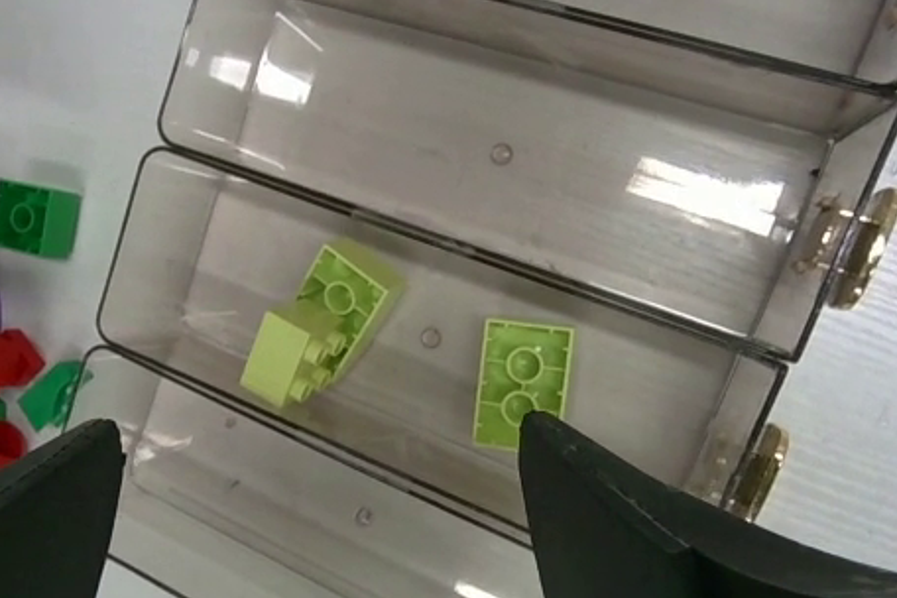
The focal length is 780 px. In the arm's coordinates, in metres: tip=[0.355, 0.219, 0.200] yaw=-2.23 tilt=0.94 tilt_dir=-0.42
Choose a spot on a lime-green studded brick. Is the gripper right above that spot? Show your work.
Lime-green studded brick: pixel (524, 376)
Spot straight below the gripper: (472, 390)
Error right in the image ≈ 0.023 m
Error up in the image ≈ 0.006 m
Image right, in the arm's axes = (cos(yaw), sin(yaw)) = (cos(-2.23), sin(-2.23)) = (-0.612, -0.790)
Image up, in the arm's axes = (-sin(yaw), cos(yaw)) = (0.790, -0.612)
Move = error right × image right + error up × image up = 0.023 × (-0.612, -0.790) + 0.006 × (0.790, -0.612) = (-0.009, -0.022) m
New position = tip + move = (0.355, 0.219) + (-0.009, -0.022) = (0.346, 0.197) m
Distance to move = √((-0.009)² + (-0.022)²) = 0.024 m
Lined up (within 0.02 m)? 0.024 ≥ 0.02, so no
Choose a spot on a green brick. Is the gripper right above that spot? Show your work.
Green brick: pixel (34, 217)
Spot straight below the gripper: (472, 390)
Error right in the image ≈ -0.194 m
Error up in the image ≈ 0.079 m
Image right, in the arm's axes = (cos(yaw), sin(yaw)) = (cos(-2.23), sin(-2.23)) = (-0.612, -0.790)
Image up, in the arm's axes = (-sin(yaw), cos(yaw)) = (0.790, -0.612)
Move = error right × image right + error up × image up = -0.194 × (-0.612, -0.790) + 0.079 × (0.790, -0.612) = (0.181, 0.105) m
New position = tip + move = (0.355, 0.219) + (0.181, 0.105) = (0.536, 0.324) m
Distance to move = √(0.181² + 0.105²) = 0.209 m
Lined up (within 0.02 m)? 0.209 ≥ 0.02, so no
